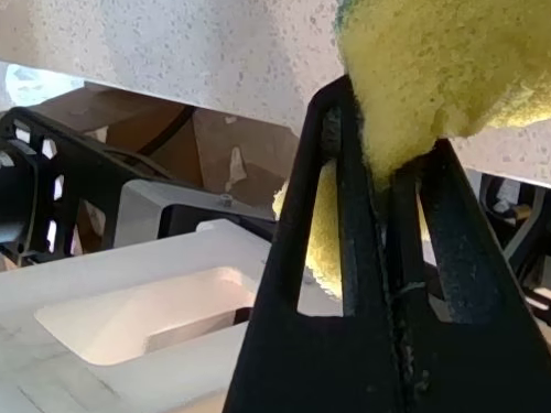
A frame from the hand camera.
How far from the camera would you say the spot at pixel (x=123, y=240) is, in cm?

61 cm

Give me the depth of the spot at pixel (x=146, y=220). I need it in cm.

58 cm

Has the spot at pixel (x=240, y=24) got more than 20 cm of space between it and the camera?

yes

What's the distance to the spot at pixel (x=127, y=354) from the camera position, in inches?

17 in

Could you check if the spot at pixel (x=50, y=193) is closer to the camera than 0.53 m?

no

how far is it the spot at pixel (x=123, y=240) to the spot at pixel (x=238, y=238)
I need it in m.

0.13 m

